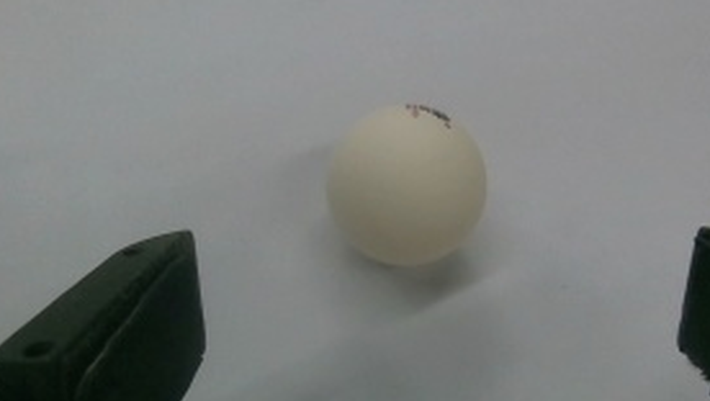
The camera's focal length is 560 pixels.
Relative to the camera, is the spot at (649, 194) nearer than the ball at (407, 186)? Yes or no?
No.
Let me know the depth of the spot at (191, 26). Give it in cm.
I'd estimate 20.3cm.
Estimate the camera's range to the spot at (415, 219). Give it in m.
Somewhere near 0.124m.
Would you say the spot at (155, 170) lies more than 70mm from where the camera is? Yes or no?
Yes.
